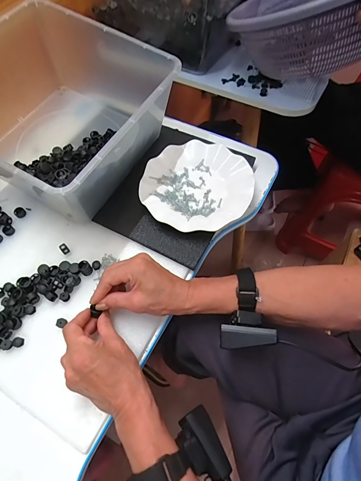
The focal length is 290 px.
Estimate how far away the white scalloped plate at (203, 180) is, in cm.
50.0
